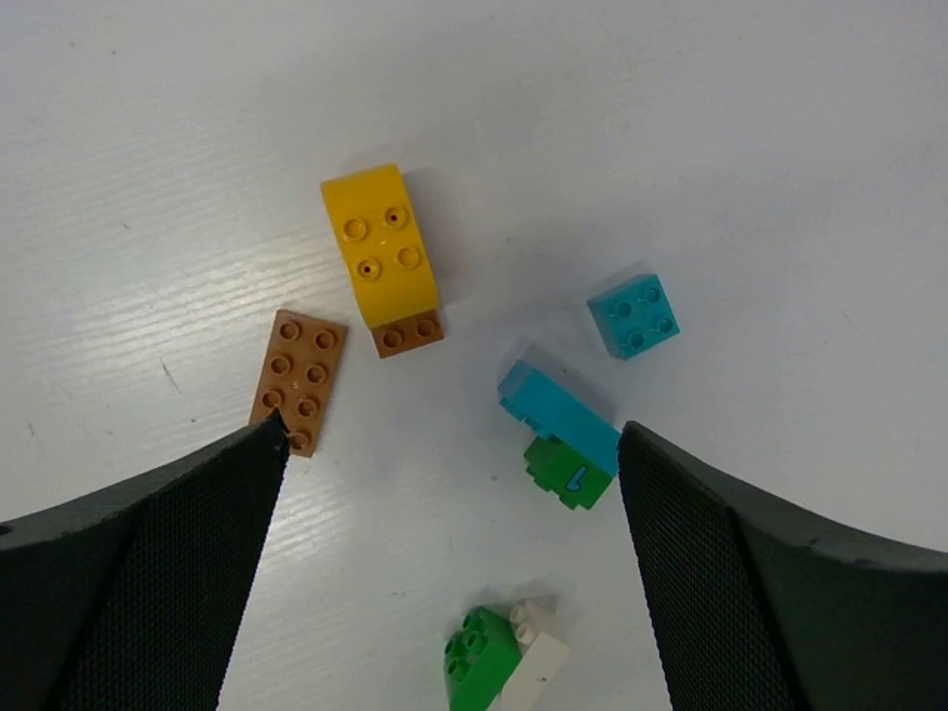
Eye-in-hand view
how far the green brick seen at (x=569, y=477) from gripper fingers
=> 134 mm away.
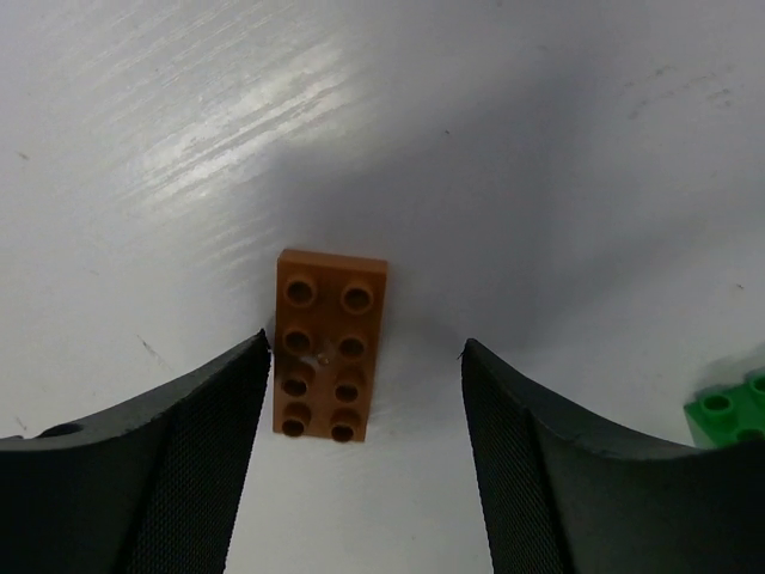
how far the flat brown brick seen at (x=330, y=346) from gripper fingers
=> 11 mm away.
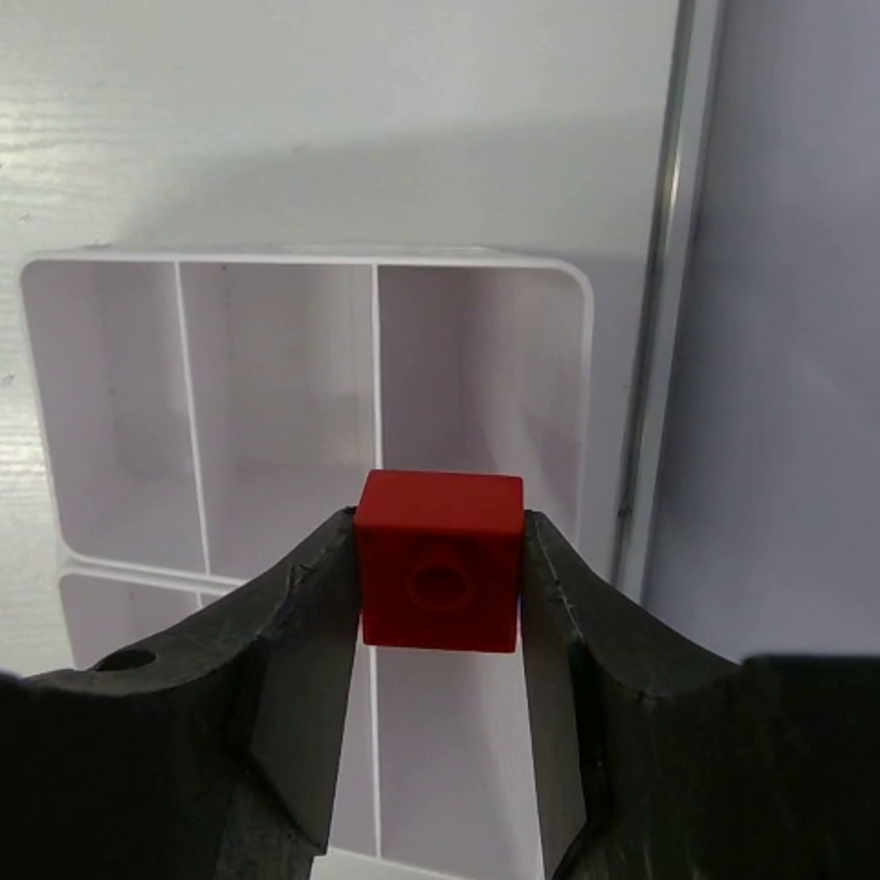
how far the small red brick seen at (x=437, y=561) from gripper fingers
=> 15 mm away.
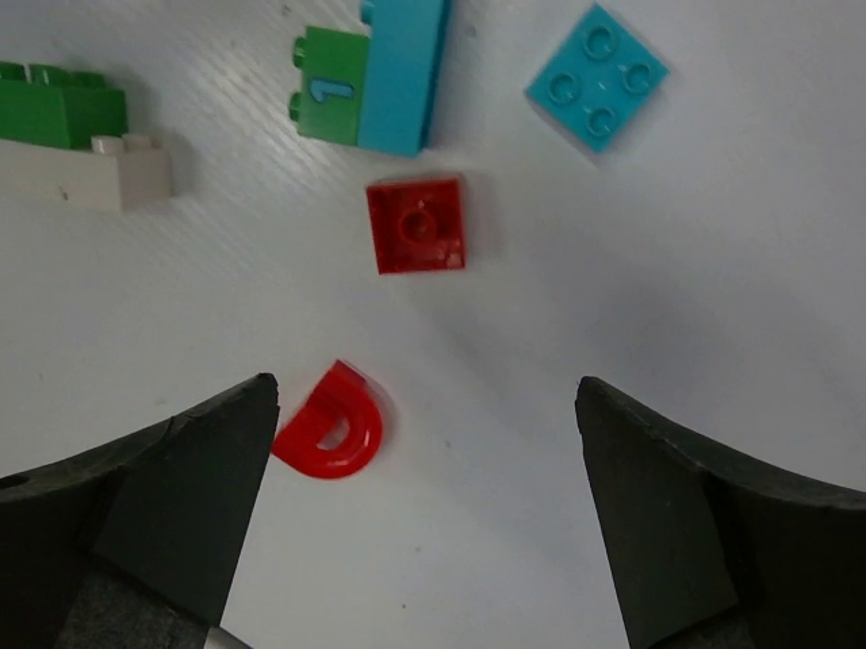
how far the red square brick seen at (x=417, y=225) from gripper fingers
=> 64 mm away.
